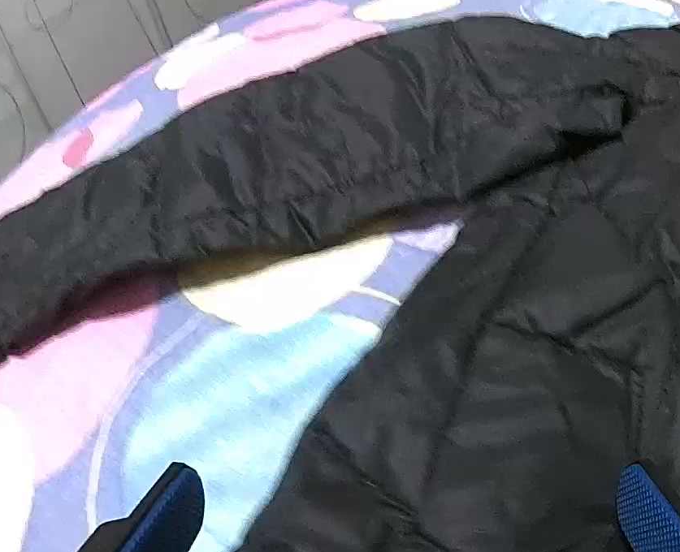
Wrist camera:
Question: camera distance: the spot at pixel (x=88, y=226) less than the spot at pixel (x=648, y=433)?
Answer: No.

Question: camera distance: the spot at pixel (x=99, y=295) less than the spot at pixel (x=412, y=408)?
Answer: No.

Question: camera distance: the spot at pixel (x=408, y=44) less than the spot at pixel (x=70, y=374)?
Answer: No.

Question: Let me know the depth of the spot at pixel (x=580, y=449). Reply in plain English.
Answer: Maybe 9 cm.

